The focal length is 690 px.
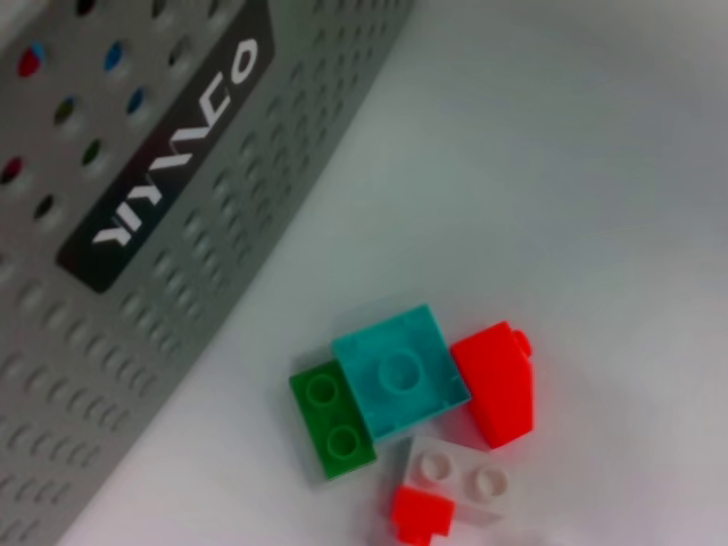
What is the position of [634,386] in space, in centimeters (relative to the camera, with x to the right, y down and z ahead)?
(8.3, 3.3, 21.0)

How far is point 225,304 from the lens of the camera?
0.19 m

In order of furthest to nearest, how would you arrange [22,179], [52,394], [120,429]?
[120,429] > [52,394] > [22,179]

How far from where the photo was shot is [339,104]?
19.4 cm

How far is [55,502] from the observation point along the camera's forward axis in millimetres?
156

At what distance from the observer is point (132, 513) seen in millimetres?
191

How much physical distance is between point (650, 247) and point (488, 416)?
82mm

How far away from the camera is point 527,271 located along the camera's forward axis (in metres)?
0.22

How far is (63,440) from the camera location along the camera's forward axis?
141mm

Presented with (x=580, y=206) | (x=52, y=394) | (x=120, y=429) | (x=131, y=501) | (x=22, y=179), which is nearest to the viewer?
(x=22, y=179)

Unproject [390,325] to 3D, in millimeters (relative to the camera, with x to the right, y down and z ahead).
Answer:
(10, 14, 203)

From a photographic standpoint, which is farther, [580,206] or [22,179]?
[580,206]

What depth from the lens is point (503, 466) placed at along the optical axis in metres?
0.19

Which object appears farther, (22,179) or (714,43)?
(714,43)

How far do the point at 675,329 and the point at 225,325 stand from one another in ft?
0.45

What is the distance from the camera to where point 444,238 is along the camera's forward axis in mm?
222

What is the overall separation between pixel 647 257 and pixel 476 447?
84mm

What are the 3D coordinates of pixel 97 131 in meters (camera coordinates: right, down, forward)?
(-0.035, -0.020, 0.095)

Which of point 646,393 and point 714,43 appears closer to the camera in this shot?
point 646,393

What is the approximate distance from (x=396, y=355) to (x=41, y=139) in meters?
0.13

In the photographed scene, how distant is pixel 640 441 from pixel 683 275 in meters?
0.06

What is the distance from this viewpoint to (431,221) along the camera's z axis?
224 mm
